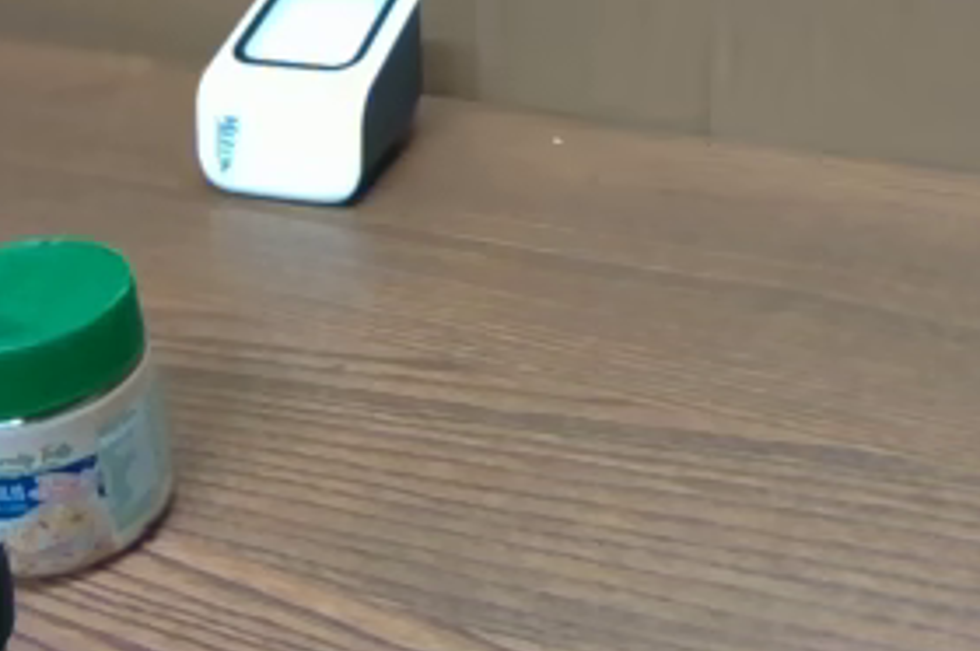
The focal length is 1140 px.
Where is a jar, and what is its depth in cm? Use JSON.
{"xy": [33, 386], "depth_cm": 31.0}
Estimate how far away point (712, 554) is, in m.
0.353
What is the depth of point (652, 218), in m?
0.562
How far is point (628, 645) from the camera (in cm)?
32.0
